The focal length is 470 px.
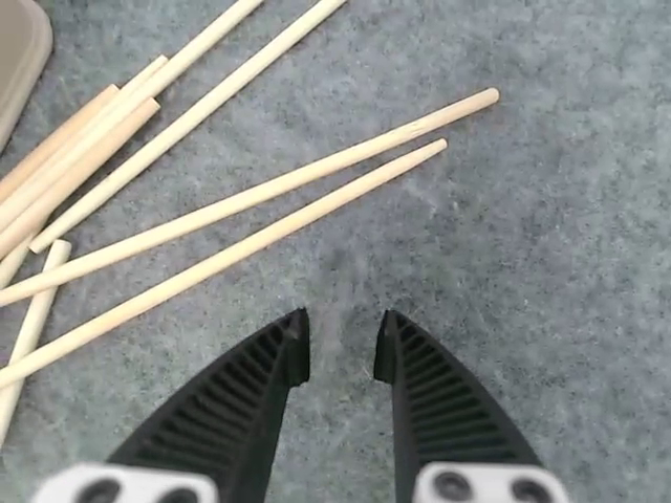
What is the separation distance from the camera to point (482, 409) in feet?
0.308

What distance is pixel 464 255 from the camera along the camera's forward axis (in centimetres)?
16.5

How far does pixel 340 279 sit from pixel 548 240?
0.075 metres

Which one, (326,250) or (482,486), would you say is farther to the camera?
(326,250)

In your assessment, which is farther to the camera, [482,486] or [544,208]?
[544,208]

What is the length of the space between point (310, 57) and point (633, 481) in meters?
0.182

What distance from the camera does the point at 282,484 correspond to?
151 mm

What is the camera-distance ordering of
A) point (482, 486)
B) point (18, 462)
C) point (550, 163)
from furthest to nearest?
point (550, 163)
point (18, 462)
point (482, 486)

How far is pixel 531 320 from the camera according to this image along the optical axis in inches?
6.40

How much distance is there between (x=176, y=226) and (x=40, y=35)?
0.275 feet

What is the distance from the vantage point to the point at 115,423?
152 millimetres

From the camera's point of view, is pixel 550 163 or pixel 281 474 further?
pixel 550 163

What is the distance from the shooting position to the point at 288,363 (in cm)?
11.6

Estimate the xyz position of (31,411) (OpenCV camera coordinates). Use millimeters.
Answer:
(-95, 53, 152)

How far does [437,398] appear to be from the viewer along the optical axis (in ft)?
0.320

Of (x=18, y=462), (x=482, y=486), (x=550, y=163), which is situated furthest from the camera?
(x=550, y=163)

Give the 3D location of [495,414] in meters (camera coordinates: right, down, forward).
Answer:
(0.032, 0.032, 0.092)

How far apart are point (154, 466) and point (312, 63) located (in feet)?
0.469

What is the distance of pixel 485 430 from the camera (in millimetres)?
88

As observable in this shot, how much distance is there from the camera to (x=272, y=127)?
17.1cm

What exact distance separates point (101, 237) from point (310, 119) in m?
0.083

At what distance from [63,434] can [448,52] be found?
0.186 m

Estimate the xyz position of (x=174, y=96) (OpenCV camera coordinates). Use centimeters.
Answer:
(-5.6, -5.3, 17.1)
